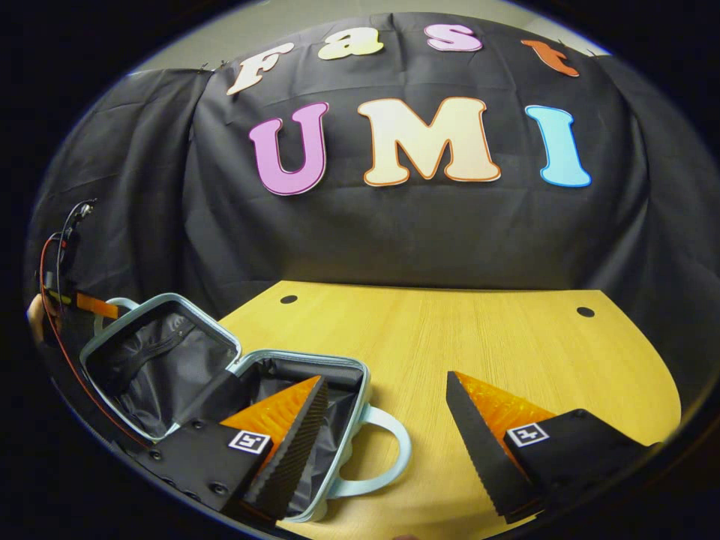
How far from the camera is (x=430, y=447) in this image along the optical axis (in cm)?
22.7

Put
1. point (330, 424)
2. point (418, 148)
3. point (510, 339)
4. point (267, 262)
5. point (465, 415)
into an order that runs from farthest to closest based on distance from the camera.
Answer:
point (267, 262) → point (418, 148) → point (510, 339) → point (330, 424) → point (465, 415)

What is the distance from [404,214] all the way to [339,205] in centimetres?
18.8

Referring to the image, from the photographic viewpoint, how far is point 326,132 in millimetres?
588

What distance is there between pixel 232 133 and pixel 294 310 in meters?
0.76

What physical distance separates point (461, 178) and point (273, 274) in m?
0.71

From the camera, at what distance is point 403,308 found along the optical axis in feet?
1.99

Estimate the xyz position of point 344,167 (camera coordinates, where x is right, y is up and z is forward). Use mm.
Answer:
(-49, 325, 617)

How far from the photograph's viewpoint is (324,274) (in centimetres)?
77.8

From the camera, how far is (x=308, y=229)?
72.4 centimetres

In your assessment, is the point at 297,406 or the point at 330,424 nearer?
the point at 297,406

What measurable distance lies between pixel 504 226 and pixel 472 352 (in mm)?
392

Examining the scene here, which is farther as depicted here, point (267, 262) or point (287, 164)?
point (267, 262)

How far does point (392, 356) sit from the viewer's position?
433 millimetres

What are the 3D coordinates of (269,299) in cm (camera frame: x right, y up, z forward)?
(-30.1, -10.8, 75.0)

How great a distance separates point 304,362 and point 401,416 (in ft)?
0.58

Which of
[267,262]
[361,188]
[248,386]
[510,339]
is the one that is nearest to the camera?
[248,386]

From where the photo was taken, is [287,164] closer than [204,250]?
Yes

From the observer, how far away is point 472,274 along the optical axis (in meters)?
0.63

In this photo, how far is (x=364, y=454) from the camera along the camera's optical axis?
0.769 feet

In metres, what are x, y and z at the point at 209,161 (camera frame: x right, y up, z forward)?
(-0.614, 0.488, 0.723)

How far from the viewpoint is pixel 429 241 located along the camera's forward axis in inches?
25.18

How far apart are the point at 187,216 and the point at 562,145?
1411mm
